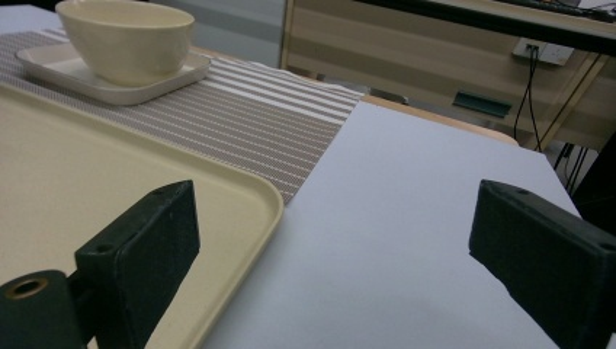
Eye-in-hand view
Prompt: Camera-to-point (551, 314) range in centimetres?
Response: 6 cm.

Prompt: Point (365, 26) vs point (144, 172), which is nearer the lens?
Response: Point (144, 172).

Prompt: Which is nearer to the camera, would you say: point (265, 37) or point (384, 316)?
Response: Point (384, 316).

Prompt: From where the camera sits, does point (363, 271) lie nearer than point (397, 218)?
Response: Yes.

Prompt: Estimate the true distance between point (384, 316) and point (144, 172). (in centimetres)
Response: 18 cm.

